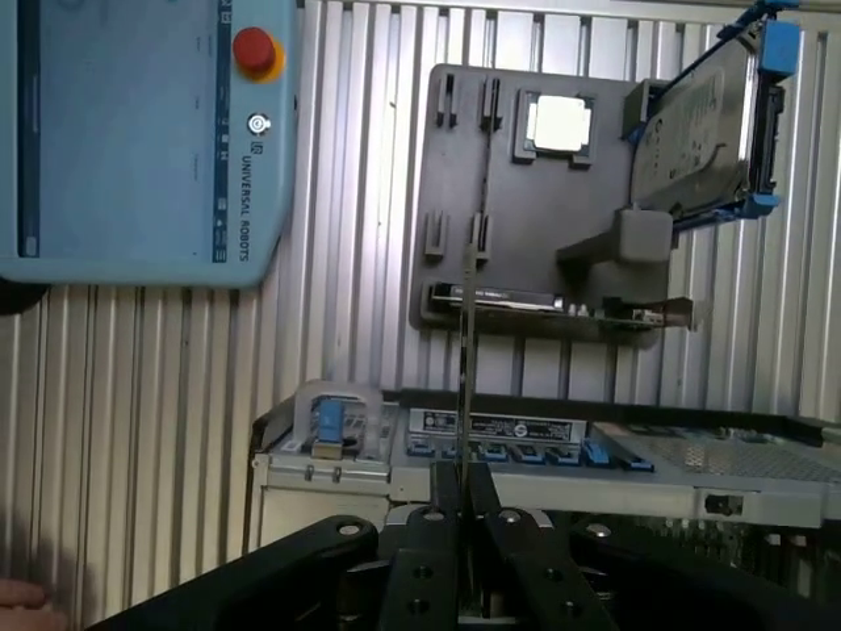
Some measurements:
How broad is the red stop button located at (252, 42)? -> 2.9 cm
